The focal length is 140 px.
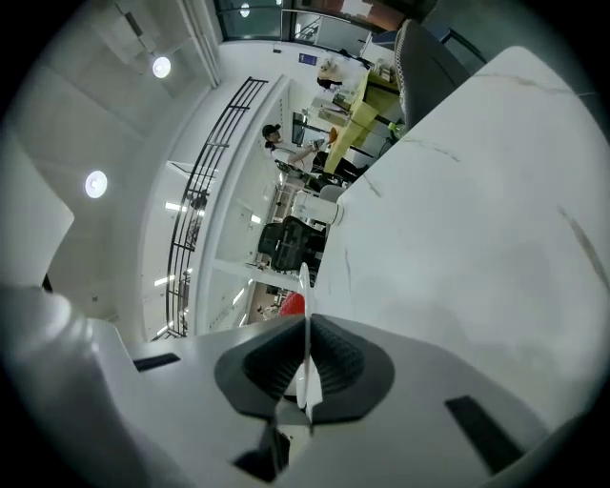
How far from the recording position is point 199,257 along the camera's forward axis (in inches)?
104.63

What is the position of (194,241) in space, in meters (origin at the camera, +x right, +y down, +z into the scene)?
(-2.748, -0.077, 2.968)

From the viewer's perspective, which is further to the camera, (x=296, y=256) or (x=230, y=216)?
(x=230, y=216)

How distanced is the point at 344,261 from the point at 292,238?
89.9 cm

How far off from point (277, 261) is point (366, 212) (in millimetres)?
1045

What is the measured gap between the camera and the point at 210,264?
278.0 centimetres

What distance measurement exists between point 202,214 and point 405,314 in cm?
394.7

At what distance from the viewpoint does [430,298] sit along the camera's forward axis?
123 millimetres

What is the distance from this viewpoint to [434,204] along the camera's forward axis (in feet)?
0.48

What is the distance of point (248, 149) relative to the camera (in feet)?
9.16

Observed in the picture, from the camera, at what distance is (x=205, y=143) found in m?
2.76

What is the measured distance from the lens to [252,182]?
3.70 metres

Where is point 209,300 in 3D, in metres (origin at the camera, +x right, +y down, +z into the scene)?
(-2.378, 1.348, 2.937)

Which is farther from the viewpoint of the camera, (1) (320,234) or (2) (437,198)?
(1) (320,234)

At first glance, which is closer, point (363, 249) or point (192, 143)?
point (363, 249)

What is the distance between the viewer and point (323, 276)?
554 millimetres

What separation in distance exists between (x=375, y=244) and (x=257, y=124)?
4.08 metres
